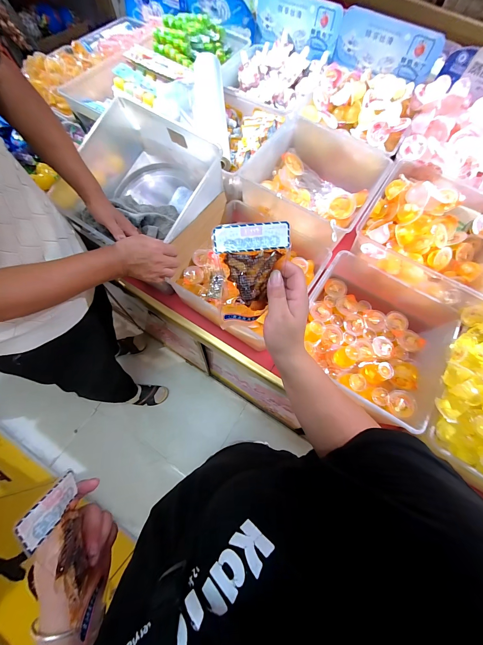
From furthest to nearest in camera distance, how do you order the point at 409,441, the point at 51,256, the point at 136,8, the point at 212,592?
the point at 136,8 > the point at 51,256 > the point at 409,441 > the point at 212,592

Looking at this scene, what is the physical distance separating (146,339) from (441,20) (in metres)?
2.163

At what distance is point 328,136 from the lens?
0.710m

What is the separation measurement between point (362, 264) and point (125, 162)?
682 mm

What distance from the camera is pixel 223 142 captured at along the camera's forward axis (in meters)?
0.692

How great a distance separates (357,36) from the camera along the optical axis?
0.737 m

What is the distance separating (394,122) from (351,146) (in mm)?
152

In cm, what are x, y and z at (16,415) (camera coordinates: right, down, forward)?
(-107.1, 43.9, 123.4)

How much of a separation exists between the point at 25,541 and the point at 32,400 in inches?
53.27

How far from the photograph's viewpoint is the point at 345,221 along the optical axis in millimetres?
679

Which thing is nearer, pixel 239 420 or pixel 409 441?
pixel 409 441

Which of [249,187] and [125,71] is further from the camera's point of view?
[125,71]

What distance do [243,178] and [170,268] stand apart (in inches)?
11.05

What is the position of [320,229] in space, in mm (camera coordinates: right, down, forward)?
(181, -211, 593)

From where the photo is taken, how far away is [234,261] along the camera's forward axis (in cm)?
27.1

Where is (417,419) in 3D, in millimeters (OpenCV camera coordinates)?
(339, 186, 498)

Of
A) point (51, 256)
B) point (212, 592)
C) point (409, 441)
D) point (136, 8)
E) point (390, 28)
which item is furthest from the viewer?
point (136, 8)

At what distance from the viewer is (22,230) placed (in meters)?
0.434

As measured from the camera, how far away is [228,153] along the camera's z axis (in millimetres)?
695

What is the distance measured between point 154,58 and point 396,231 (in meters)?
0.841

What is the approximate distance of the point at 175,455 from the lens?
1229 mm

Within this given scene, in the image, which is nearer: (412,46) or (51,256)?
(51,256)

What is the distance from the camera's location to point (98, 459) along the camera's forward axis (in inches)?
46.29
